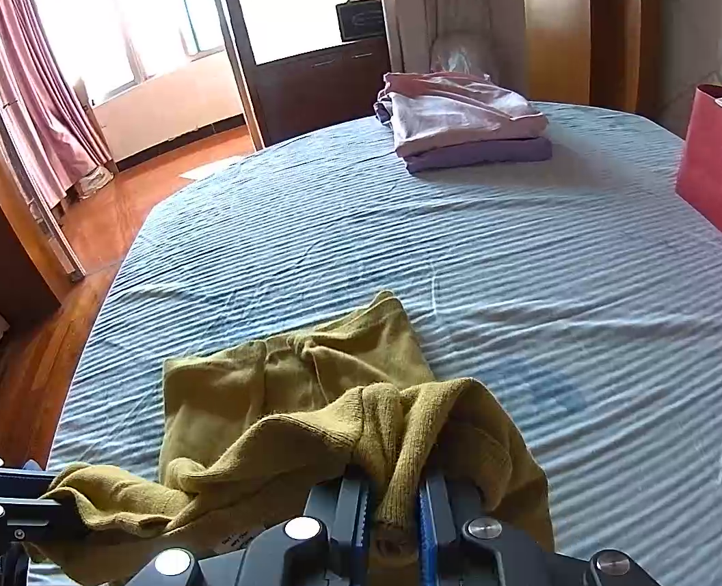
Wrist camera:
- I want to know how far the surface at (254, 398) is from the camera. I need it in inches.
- Approximately 10.7 in.
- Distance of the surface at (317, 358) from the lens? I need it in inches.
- Approximately 10.9 in.
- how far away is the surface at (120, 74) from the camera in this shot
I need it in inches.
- Approximately 123.4 in.
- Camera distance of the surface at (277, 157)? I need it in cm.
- Approximately 64.4 cm.
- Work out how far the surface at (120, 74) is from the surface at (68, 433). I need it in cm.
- Approximately 415.7 cm.
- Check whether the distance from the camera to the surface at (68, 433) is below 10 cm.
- Nope.
